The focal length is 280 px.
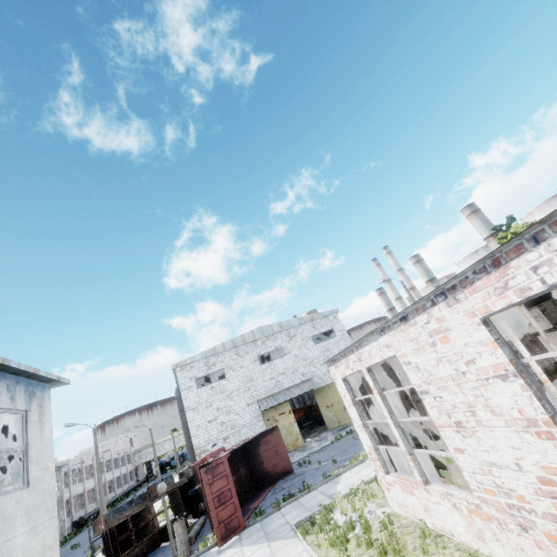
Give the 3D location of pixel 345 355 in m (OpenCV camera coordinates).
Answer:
(2.26, 2.59, 9.35)

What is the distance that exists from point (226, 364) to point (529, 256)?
27.3 meters

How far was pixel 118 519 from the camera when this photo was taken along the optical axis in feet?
48.3

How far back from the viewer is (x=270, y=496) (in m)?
16.1

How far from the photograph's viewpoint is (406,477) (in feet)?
26.5

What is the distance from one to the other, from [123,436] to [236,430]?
2411 inches

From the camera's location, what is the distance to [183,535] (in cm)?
1268

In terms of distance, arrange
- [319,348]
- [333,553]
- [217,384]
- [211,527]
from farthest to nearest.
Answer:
[319,348], [217,384], [211,527], [333,553]

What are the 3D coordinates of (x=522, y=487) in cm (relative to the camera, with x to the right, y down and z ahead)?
(416, 357, 475)

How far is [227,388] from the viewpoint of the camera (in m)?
27.1

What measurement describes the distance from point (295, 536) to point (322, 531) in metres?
1.99

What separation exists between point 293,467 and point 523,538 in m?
18.2

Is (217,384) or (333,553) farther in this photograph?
(217,384)

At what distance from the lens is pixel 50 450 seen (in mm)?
9117

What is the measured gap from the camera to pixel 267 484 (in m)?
18.4

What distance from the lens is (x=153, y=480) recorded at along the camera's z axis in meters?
66.7

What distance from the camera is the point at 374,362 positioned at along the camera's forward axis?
7.89 meters

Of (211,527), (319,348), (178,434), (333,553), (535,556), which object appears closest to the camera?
(535,556)

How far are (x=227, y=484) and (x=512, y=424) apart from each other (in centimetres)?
1303

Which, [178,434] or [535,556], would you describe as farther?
[178,434]

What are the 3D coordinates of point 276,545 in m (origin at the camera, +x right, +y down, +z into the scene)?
(-0.08, 9.73, 10.16)

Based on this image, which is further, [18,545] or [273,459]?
[273,459]

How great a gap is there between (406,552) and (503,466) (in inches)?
161
